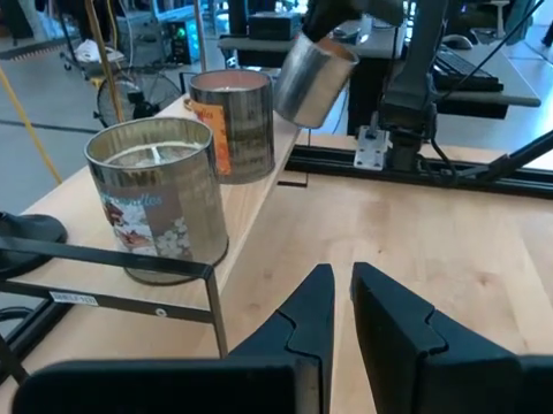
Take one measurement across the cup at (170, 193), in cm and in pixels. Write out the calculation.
Physical size ≈ 6.8 cm
Edge pixels: (102, 203), (218, 186)
Size in pixels = √((218 - 102)² + (203 - 186)²) = 117 px
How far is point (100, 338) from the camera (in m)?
0.383
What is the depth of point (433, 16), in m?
0.540
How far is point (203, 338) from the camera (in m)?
0.387
